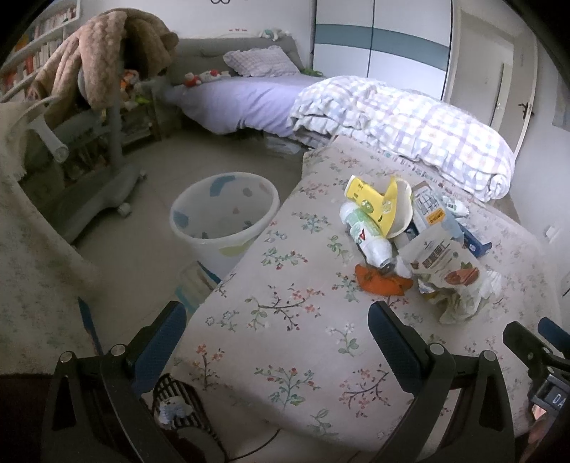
Query: Which of the spot at pixel (374,278) and the spot at pixel (131,139) is the camera farther from?
Result: the spot at pixel (131,139)
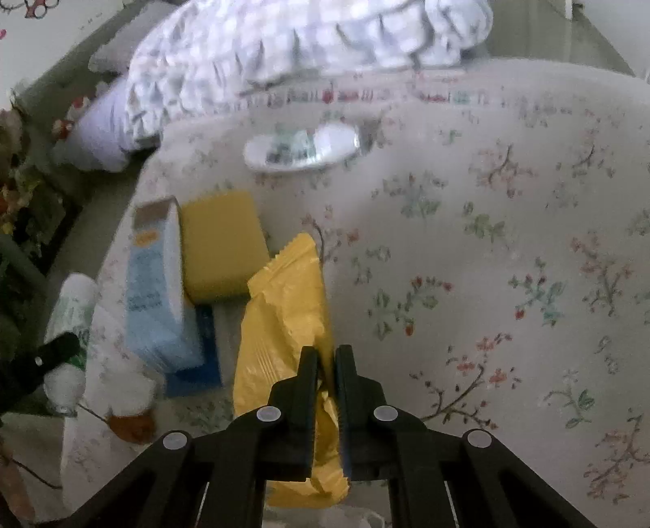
Query: Which of the spot at pixel (150,293) and the spot at pixel (247,40) is the camera farther from?
Result: the spot at pixel (247,40)
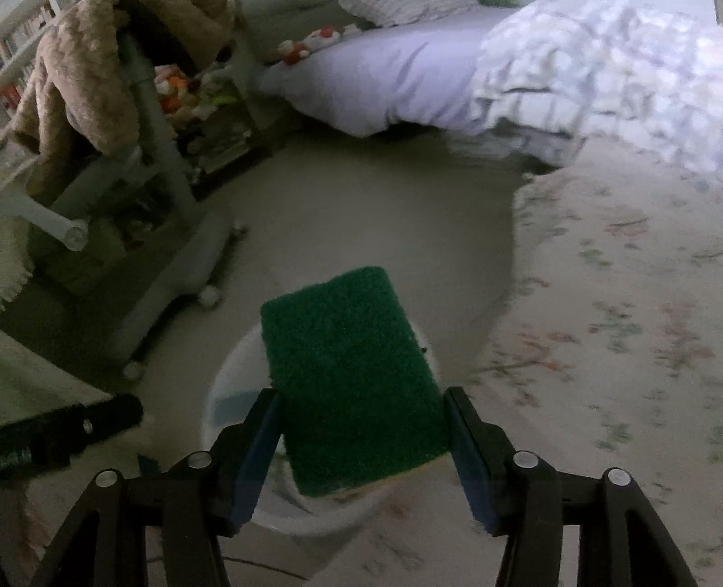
Query: Which of the spot at pixel (284,138) and the spot at pixel (321,79) is the camera farther from?
Result: the spot at pixel (284,138)
